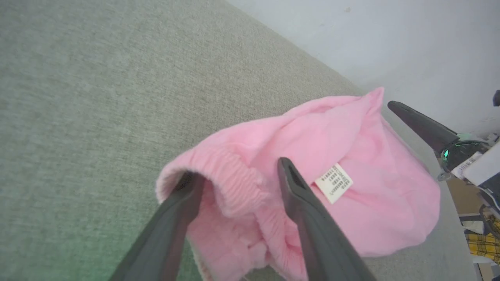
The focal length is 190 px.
[request] I'm curious how wide the small white tag at (334,182) is. I need it in metres.
[reply] 0.017 m.
[request] Estimate the real-world distance between the small white tag at (334,182) and the garment at (334,131).
(A) 0.018 m
(B) 0.039 m
(C) 0.008 m
(D) 0.084 m
[reply] B
